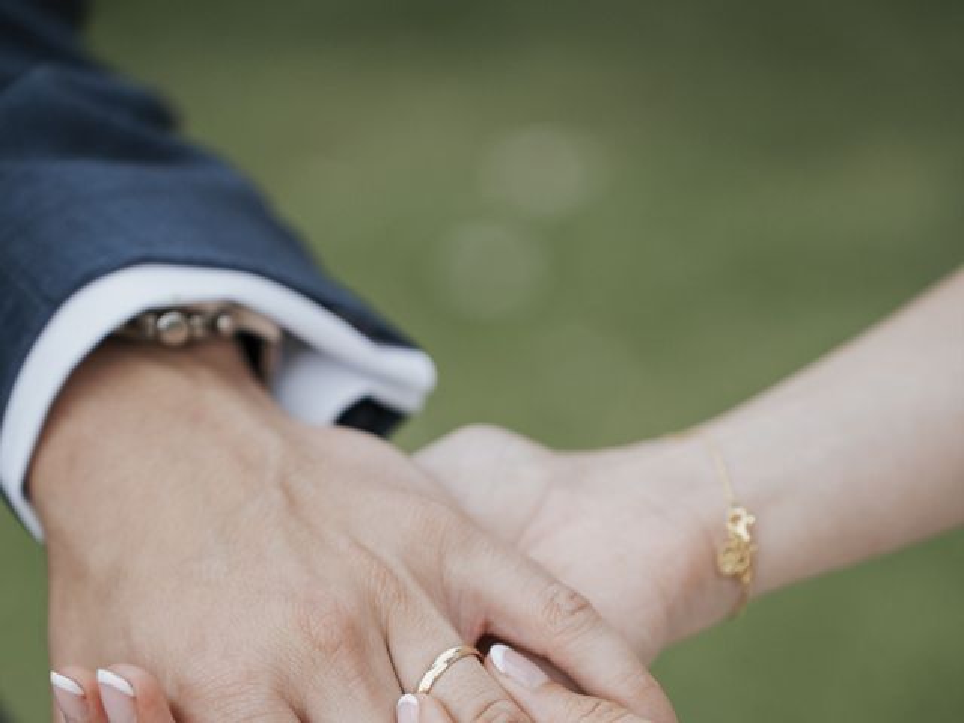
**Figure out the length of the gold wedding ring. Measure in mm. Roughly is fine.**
19 mm.

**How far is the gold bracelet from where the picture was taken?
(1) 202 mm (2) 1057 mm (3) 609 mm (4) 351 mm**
3

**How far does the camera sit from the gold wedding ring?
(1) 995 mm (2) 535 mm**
2

